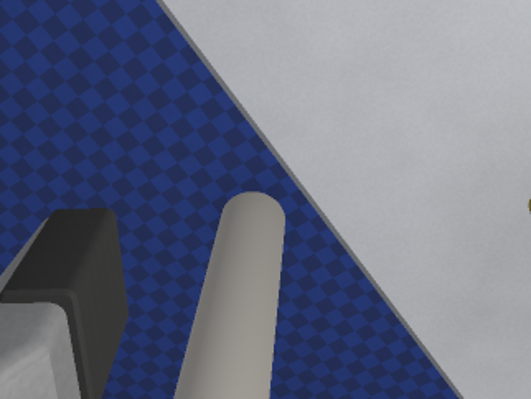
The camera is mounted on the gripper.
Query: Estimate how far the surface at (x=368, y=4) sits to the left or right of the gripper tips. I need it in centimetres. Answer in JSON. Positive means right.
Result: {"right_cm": 0.8}
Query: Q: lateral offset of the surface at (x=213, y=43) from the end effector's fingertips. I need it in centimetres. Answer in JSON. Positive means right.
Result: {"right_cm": -2.7}
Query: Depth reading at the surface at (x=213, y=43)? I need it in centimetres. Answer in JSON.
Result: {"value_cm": 15.5}
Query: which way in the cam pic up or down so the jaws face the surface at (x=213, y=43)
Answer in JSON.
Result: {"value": "up"}
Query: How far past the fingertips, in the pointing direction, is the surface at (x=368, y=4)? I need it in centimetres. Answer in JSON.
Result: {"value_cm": 6.5}
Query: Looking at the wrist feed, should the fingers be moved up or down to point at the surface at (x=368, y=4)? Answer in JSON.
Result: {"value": "up"}
